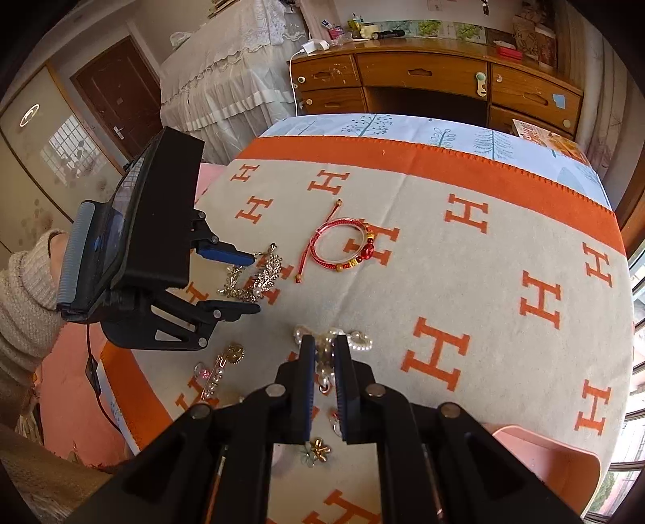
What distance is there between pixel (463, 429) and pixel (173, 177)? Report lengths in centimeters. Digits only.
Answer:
15.6
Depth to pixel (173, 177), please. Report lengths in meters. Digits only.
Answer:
0.102
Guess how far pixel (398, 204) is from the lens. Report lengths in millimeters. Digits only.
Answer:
247
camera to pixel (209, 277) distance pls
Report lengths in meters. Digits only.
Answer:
0.276
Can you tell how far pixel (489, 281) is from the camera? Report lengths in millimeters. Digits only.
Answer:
177
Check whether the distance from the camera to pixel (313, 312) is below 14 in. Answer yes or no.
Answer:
Yes
